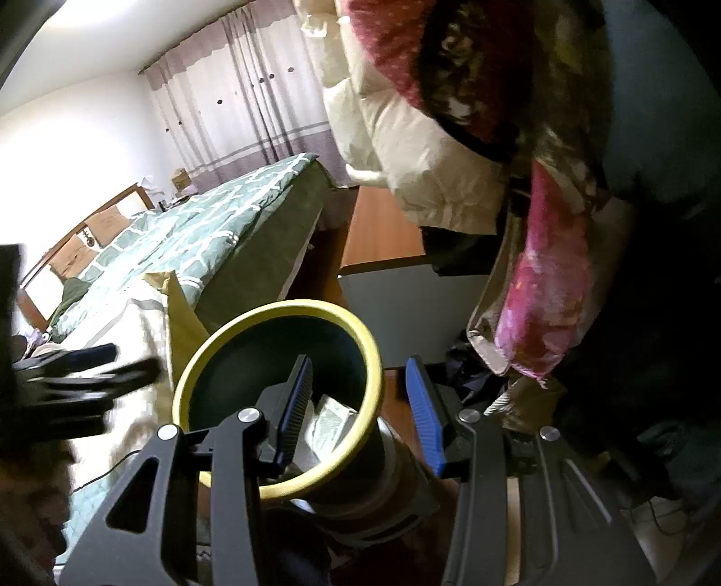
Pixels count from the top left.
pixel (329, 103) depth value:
10.2in
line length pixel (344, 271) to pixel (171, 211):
87.9in
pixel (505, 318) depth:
7.2in
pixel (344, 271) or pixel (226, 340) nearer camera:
pixel (226, 340)
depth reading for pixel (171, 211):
77.7in
